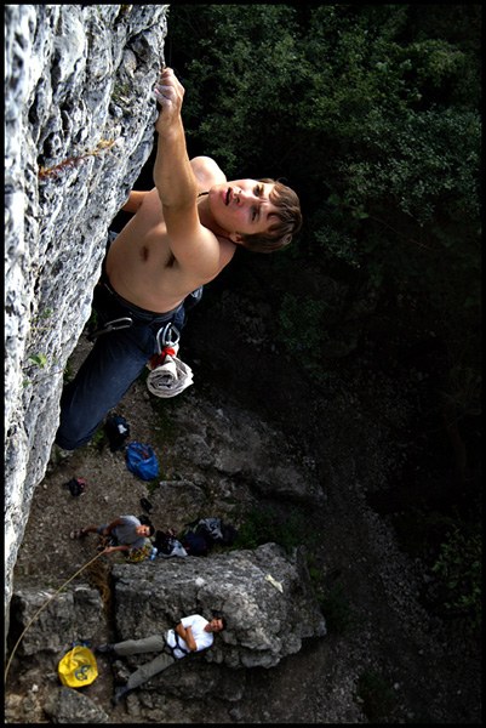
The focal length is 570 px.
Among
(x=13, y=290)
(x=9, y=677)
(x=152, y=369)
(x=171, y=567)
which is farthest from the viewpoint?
(x=171, y=567)

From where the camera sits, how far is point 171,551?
7.77 metres

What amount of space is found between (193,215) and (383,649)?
8.63 m

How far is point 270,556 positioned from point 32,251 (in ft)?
22.9

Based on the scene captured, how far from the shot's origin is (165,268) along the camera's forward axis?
10.5 ft

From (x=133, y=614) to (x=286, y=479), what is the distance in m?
3.44

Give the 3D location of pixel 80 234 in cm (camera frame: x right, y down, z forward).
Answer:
(-81, -65, 287)

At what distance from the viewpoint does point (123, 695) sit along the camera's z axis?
259 inches

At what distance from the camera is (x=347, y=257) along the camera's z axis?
8.42 meters

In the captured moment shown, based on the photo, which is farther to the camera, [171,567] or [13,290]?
[171,567]

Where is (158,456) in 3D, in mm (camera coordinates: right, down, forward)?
(-1268, 1385, 8531)

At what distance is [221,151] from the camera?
7.43 metres

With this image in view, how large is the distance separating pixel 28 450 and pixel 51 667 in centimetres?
408

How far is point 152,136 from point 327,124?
17.0 ft

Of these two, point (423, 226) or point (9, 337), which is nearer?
point (9, 337)

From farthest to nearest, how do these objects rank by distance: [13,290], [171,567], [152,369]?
[171,567] > [152,369] > [13,290]

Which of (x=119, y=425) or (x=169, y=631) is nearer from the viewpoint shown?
(x=169, y=631)

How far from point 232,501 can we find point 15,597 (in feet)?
11.8

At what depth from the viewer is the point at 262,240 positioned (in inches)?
124

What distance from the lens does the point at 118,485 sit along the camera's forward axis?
7.90 meters

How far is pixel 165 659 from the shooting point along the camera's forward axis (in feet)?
22.0

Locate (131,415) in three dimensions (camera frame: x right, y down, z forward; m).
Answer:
(-1.66, 0.77, 8.48)

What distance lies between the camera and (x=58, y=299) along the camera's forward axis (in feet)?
9.41
